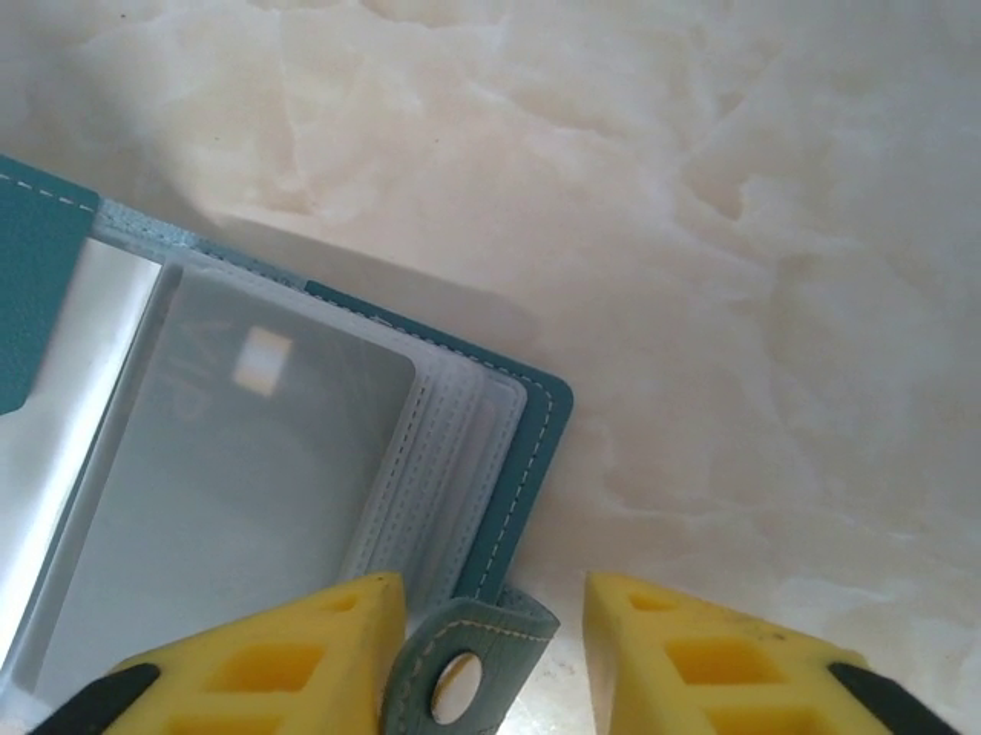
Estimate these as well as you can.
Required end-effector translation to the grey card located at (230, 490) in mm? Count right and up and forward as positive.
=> [-46, 8, 18]
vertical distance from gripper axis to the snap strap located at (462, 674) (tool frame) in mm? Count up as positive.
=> -6
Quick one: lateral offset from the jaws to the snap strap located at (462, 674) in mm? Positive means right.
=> -5
